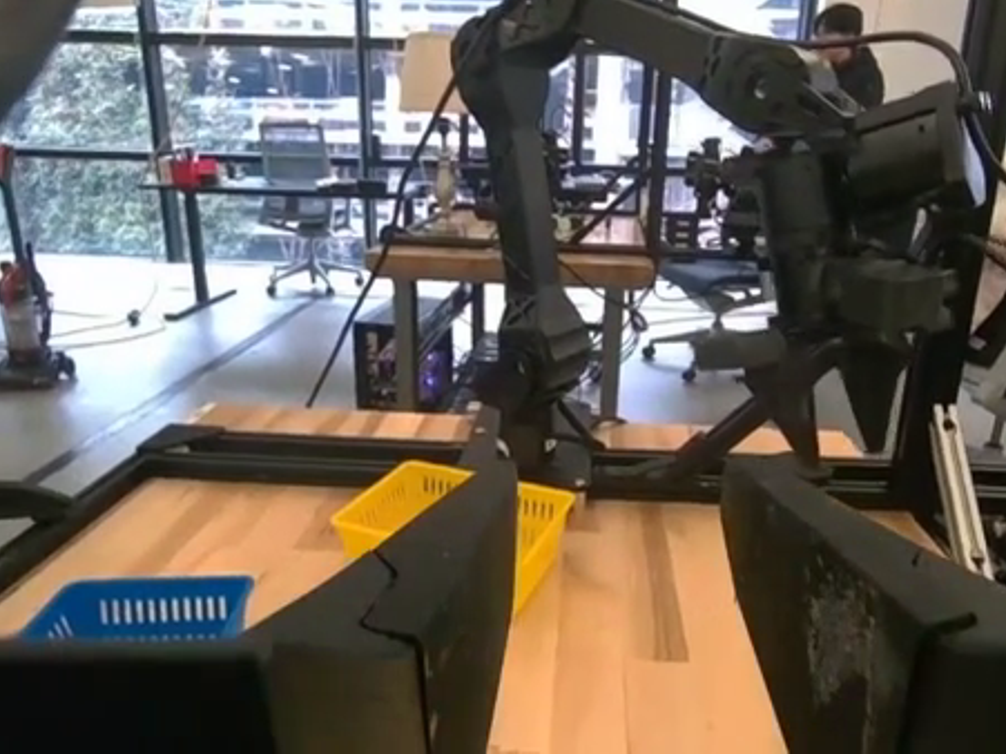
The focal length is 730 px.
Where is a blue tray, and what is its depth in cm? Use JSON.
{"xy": [139, 610], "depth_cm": 43.4}
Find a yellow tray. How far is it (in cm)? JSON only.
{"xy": [416, 482], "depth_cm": 60.7}
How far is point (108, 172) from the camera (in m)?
4.593
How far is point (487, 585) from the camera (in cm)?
7.9
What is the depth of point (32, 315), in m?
3.258
